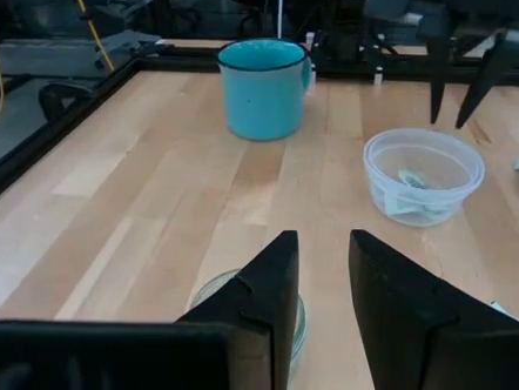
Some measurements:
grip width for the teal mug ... 102 mm
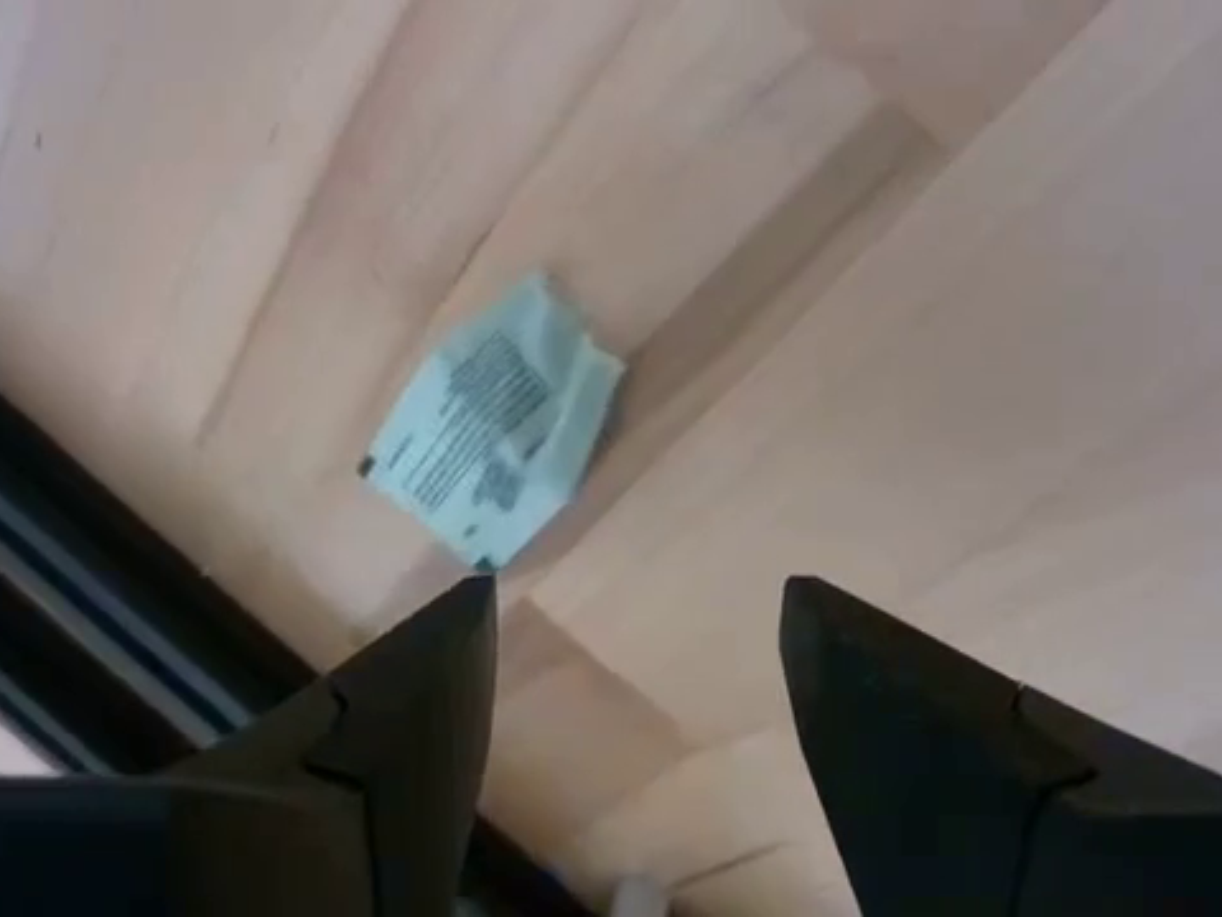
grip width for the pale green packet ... 35 mm
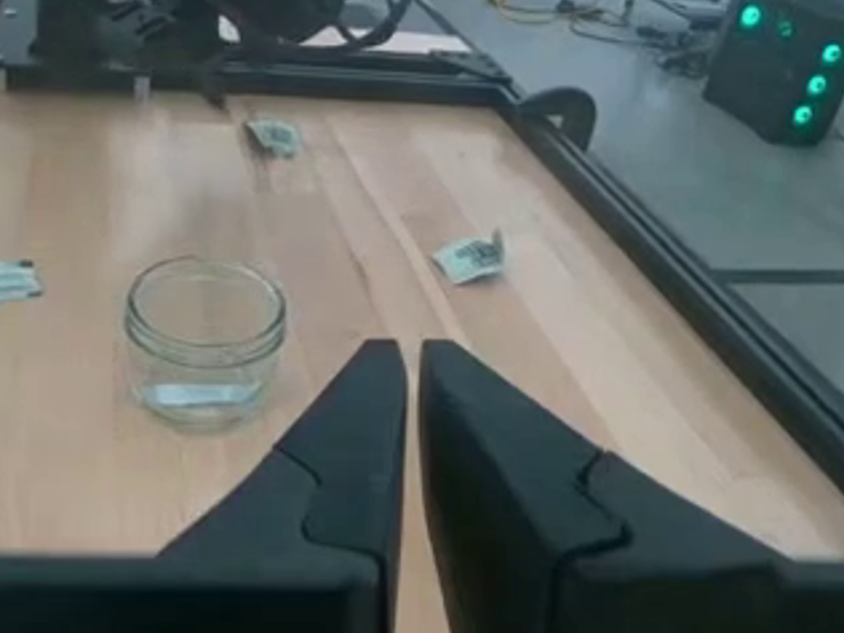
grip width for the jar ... 65 mm
